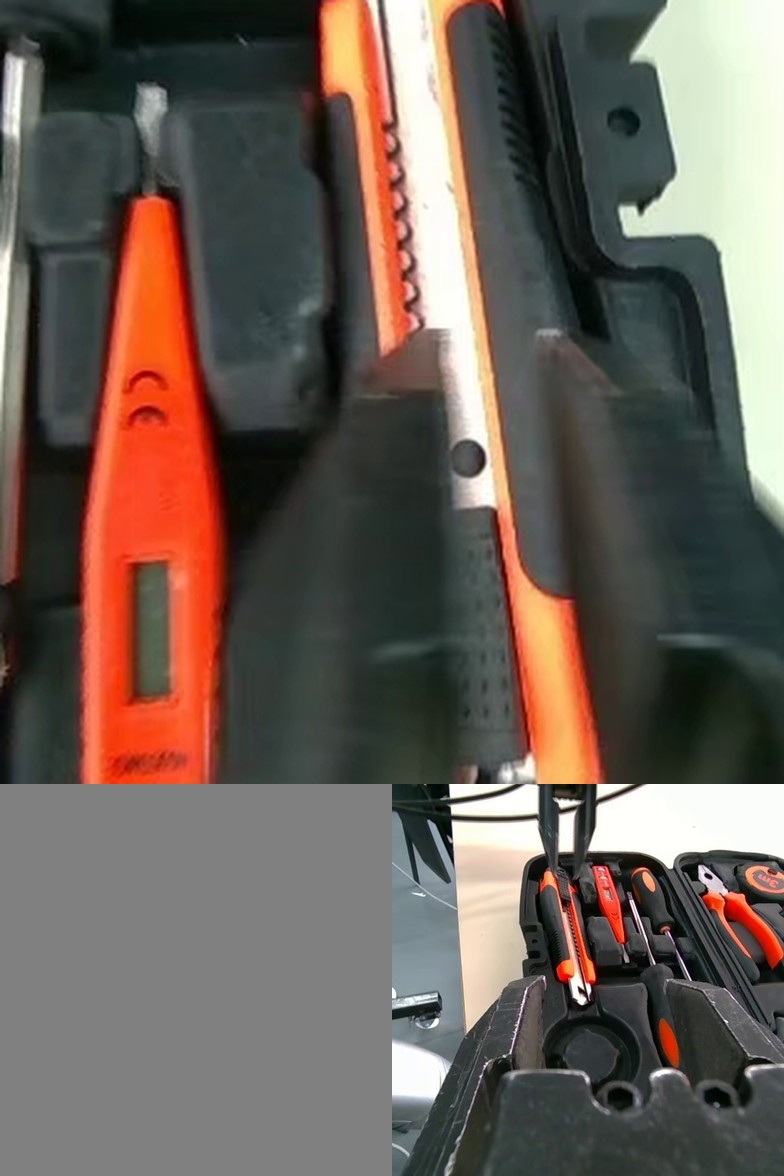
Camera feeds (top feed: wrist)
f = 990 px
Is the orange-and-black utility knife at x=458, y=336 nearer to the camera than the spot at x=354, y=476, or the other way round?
the spot at x=354, y=476
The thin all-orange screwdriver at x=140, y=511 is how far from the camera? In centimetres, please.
12.3 centimetres
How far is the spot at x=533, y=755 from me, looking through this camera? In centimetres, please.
10.4 centimetres
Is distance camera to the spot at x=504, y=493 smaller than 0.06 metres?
nope
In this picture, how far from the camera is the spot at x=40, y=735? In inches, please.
4.9 inches
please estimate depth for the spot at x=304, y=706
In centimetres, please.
6.6 centimetres
